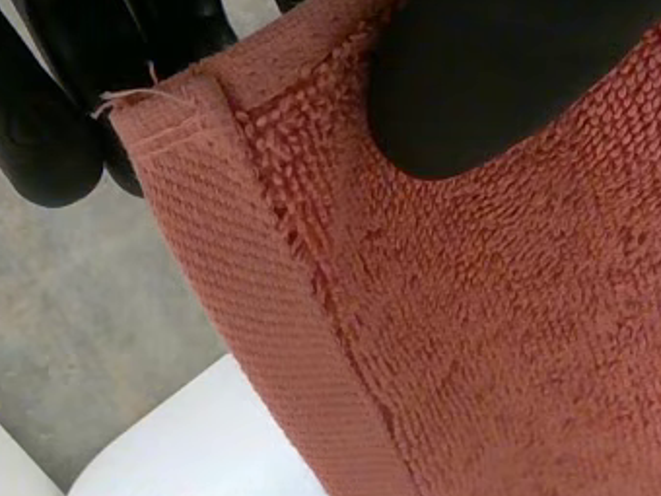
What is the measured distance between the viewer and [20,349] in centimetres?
57.3

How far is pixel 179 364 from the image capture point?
602mm

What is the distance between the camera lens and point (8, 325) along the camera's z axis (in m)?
0.57

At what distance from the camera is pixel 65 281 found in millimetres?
572

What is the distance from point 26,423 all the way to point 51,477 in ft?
0.17

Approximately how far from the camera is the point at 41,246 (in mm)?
562

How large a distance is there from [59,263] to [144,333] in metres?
0.09

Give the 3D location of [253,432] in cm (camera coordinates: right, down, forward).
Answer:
(-4.6, 10.9, 45.5)

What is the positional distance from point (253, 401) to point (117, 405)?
0.17 metres

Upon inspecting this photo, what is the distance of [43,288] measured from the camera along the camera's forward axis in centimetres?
56.9

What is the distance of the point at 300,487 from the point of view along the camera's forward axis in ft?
1.24

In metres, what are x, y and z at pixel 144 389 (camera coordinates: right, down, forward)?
(-0.148, 0.113, 0.600)

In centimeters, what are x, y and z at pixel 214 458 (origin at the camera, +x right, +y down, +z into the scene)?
(-7.0, 12.6, 45.9)

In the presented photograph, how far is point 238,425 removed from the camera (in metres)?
0.47

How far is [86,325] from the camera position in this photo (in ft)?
1.91
